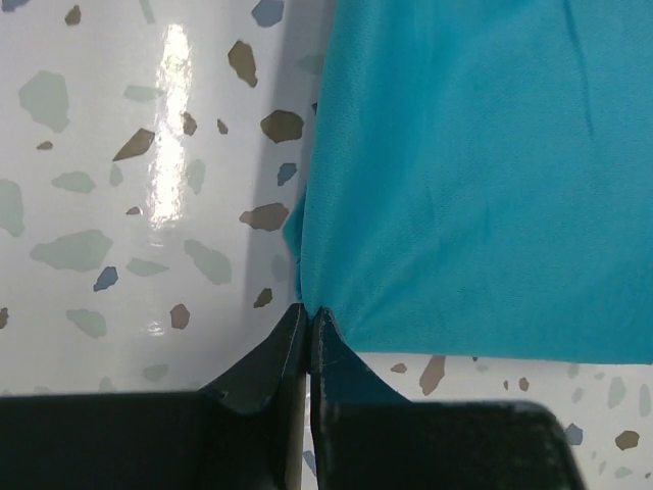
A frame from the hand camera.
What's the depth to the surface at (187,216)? Along the camera's viewing axis, the surface at (187,216) is 16 cm out.
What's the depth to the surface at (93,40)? Along the camera's viewing axis, the surface at (93,40) is 15 cm out.
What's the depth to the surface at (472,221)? Along the camera's viewing axis, the surface at (472,221) is 20 cm out.
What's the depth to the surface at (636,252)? Along the camera's viewing axis, the surface at (636,252) is 22 cm out.
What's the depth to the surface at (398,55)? Along the camera's viewing axis, the surface at (398,55) is 17 cm out.
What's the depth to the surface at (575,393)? Along the camera's viewing axis, the surface at (575,393) is 23 cm out.
